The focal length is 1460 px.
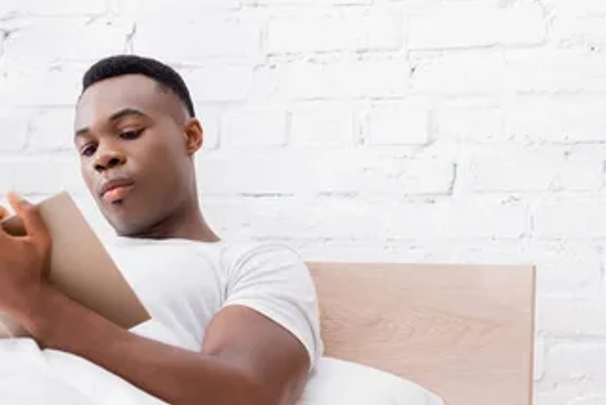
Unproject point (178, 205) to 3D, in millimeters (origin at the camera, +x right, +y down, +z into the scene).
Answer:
(-173, 4, 2047)

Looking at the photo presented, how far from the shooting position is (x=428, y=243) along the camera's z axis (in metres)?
2.23

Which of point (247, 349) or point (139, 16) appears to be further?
point (139, 16)

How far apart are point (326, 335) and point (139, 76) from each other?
0.46 metres

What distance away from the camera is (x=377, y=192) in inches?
89.2

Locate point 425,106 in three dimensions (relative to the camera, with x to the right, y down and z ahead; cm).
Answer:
(19, -15, 224)

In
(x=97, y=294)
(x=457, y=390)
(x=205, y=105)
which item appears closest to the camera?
(x=97, y=294)

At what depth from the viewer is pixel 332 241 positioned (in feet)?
7.51

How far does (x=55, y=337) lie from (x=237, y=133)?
0.79 metres

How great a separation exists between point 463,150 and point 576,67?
8.4 inches

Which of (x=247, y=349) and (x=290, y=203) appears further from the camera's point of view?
(x=290, y=203)

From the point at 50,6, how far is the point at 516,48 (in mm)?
812

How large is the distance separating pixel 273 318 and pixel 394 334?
312mm

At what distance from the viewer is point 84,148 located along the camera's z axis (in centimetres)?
205

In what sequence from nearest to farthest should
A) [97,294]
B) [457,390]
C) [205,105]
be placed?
[97,294] → [457,390] → [205,105]

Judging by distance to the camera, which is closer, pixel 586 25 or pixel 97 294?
pixel 97 294

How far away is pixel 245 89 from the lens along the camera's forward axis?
7.74 feet

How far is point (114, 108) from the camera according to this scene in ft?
6.67

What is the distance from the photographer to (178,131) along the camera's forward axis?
2.07 m

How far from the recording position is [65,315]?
164cm

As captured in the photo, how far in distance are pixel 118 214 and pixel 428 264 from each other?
0.44 metres

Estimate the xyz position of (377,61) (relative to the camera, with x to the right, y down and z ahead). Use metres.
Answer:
(0.12, -0.22, 2.28)

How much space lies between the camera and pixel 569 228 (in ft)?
7.05
